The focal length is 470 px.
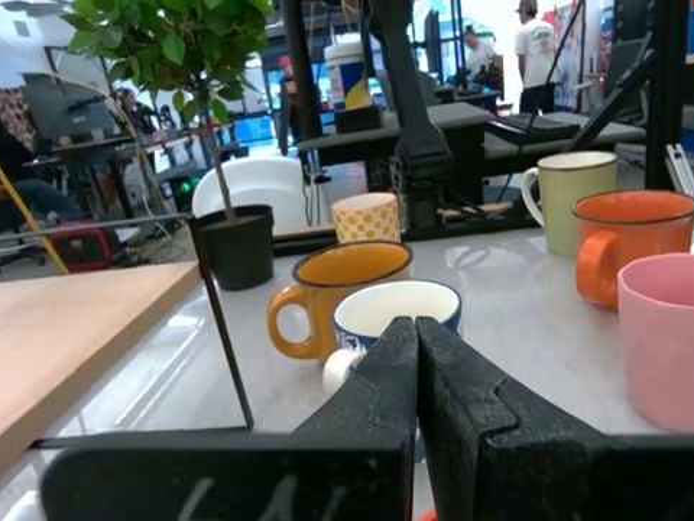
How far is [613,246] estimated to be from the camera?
417mm

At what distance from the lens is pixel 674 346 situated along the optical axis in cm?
27.1

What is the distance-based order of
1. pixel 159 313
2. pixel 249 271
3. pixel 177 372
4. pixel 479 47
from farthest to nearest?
1. pixel 479 47
2. pixel 249 271
3. pixel 177 372
4. pixel 159 313

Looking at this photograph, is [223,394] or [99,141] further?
[99,141]

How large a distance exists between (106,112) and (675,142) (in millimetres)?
5252

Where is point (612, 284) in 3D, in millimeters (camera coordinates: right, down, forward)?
(249, 22, 424)

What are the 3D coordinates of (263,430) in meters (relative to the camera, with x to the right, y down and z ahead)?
(-0.064, 0.132, 0.366)

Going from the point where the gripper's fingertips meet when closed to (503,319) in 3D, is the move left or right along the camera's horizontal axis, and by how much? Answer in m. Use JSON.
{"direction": "right", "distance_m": 0.140}

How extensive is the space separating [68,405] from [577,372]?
337 mm

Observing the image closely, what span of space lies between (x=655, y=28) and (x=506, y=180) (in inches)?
18.53

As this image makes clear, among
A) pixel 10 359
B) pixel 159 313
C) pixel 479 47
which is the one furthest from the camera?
pixel 479 47

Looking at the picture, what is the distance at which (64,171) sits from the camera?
4559 millimetres

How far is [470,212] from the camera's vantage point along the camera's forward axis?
0.79 metres

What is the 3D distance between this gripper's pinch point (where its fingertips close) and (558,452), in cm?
6.8

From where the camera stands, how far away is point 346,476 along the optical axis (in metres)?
0.03

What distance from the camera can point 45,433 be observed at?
0.20 meters

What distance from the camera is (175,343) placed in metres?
0.54

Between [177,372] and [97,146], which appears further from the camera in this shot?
[97,146]

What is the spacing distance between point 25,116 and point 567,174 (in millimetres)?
5036

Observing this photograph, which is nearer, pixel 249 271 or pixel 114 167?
pixel 249 271

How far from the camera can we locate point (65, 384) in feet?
0.69

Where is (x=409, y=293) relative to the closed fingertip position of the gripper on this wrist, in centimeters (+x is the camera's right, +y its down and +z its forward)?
(2.7, 0.2, 21.2)

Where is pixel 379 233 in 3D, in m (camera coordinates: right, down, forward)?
(0.042, -0.034, 0.592)

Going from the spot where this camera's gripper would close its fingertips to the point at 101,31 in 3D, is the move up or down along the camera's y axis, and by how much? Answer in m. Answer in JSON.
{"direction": "up", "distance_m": 0.287}

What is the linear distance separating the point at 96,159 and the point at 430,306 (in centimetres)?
499.2

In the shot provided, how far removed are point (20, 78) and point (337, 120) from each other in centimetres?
453.5

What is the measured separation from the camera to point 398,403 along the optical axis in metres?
0.07
